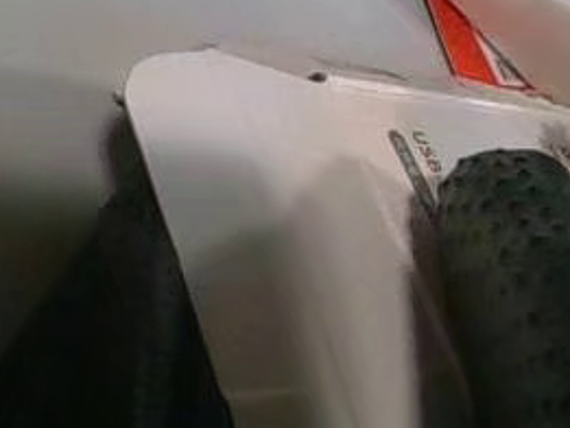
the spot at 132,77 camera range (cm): 9.3
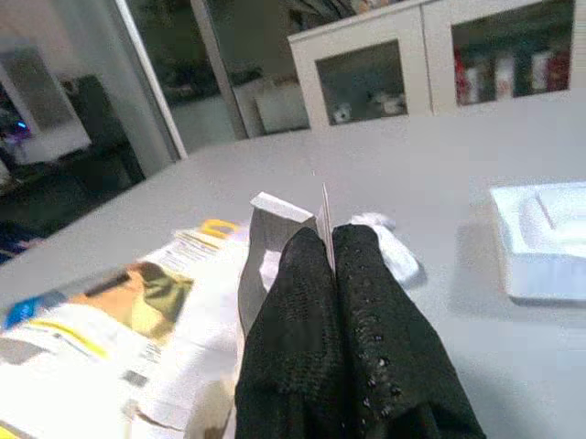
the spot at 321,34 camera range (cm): 96.1
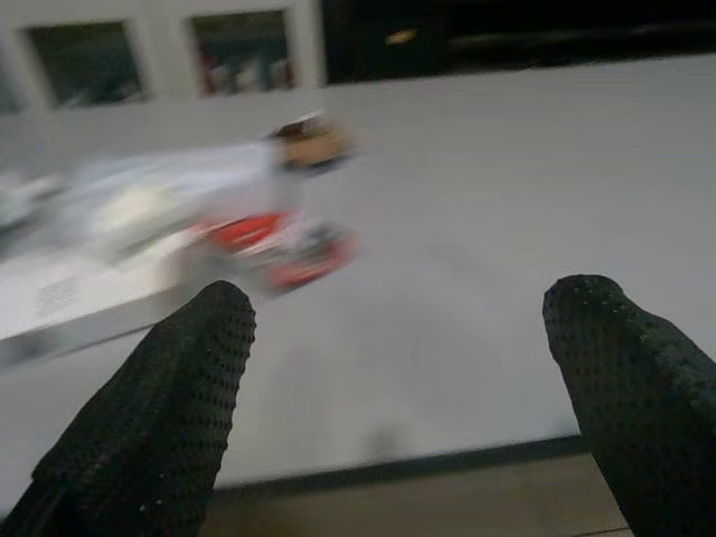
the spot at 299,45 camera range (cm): 105.5
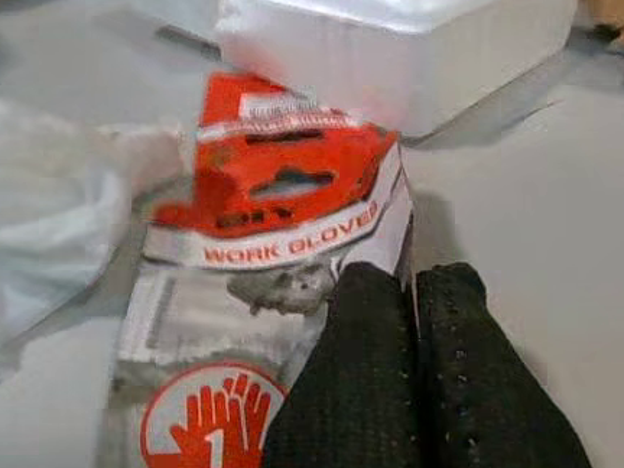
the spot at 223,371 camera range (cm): 10.8
